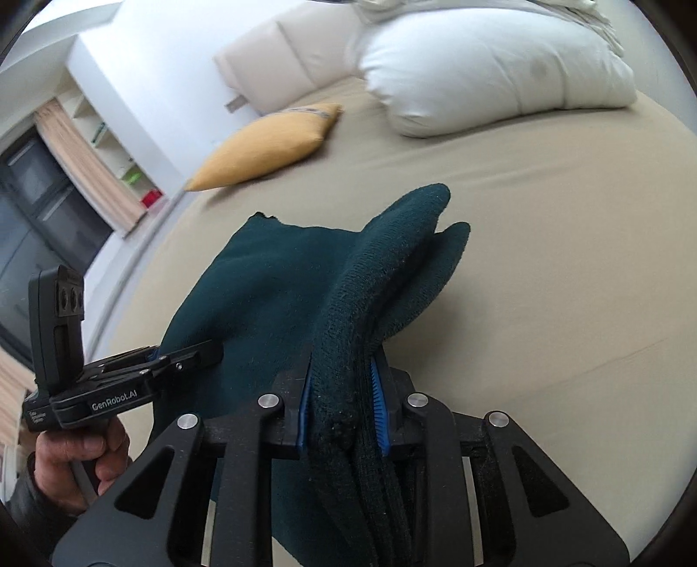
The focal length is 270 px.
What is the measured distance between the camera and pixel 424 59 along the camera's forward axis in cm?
27.5

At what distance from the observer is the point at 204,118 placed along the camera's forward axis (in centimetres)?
164.8

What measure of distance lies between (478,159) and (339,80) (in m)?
1.409

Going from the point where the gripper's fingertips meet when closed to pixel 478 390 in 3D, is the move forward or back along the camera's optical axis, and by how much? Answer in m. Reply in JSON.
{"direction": "forward", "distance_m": 0.041}

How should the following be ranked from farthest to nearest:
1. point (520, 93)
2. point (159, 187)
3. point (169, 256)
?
point (159, 187) > point (169, 256) > point (520, 93)

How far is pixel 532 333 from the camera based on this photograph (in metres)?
0.173

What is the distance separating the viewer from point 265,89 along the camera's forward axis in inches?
53.59

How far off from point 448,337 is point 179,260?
638mm

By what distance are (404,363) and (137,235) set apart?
222.3cm

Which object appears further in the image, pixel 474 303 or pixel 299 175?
pixel 299 175

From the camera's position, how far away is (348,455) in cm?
7.6

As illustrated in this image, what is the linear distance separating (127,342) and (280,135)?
2.038ft

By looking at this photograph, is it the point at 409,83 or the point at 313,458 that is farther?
the point at 409,83

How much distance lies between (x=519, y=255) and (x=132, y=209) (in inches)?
106.43

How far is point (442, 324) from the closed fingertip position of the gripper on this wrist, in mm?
118

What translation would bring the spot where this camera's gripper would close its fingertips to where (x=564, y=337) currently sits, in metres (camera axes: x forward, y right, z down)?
(0.027, 0.171, 0.004)

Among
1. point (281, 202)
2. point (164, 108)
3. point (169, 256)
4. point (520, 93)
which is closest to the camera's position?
point (520, 93)

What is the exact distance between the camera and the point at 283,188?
535 millimetres

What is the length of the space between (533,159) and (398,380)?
0.368m

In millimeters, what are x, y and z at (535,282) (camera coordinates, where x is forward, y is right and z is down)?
(195, 166, -2)

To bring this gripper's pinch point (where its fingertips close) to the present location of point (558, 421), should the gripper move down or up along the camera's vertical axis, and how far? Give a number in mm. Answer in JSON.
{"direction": "down", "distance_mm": 59}

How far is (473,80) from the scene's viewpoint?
27.3 cm

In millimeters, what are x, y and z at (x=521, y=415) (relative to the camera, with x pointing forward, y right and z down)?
(144, 124, 92)

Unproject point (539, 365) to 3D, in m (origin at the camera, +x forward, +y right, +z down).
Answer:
(0.157, 0.145, 0.060)

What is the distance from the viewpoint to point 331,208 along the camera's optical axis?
0.399 meters

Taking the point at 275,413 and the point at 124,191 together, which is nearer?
the point at 275,413

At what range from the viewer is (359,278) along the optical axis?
0.098m
